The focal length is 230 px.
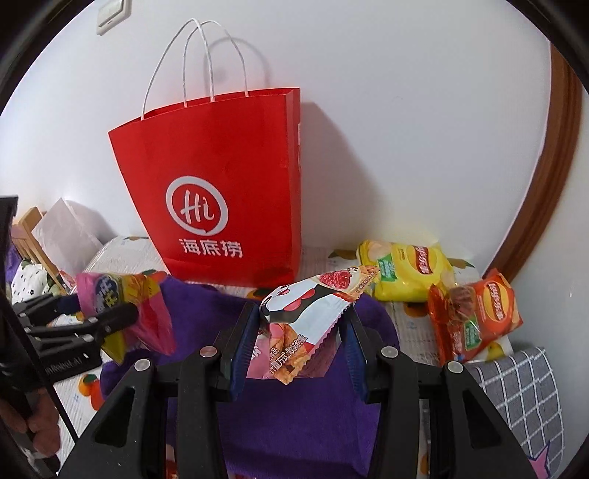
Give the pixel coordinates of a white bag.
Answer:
(66, 235)

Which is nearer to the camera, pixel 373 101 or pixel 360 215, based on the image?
pixel 373 101

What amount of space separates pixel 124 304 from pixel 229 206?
0.150m

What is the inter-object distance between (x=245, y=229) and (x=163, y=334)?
0.486 feet

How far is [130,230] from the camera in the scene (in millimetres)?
441

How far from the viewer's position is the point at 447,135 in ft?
0.834

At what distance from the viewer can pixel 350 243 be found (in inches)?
16.15

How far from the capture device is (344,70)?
21.8 centimetres

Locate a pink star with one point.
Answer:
[540, 464]

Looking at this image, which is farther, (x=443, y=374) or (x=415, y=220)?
(x=415, y=220)

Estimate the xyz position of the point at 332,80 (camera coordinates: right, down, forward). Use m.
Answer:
(0.042, -0.220, 0.231)

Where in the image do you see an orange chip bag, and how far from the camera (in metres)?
(475, 313), 0.236 metres

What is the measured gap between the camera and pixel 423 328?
11.37 inches

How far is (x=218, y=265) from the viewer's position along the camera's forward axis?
0.313 metres

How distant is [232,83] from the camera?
0.776 ft

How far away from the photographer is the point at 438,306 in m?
0.265

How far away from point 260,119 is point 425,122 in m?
0.237

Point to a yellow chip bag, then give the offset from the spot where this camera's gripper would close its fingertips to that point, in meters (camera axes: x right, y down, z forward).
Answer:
(409, 268), offset (0.165, -0.009, 0.186)

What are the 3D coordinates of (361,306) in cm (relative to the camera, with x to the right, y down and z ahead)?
(8.0, 7.1, 27.9)

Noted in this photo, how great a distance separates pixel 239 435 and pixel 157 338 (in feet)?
0.461
